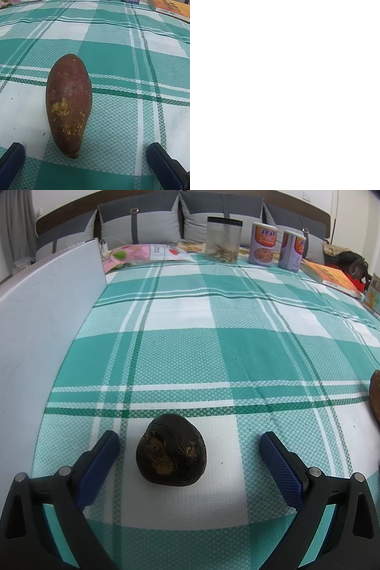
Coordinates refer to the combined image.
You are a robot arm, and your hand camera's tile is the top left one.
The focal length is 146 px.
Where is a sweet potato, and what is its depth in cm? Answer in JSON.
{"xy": [69, 102], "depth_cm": 10.3}
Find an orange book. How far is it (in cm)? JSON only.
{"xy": [177, 8], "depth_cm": 33.5}
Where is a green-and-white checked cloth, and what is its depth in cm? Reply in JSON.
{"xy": [129, 63], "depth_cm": 17.7}
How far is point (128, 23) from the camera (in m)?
0.261
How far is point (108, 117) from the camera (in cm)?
13.0
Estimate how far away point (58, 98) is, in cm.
10.4
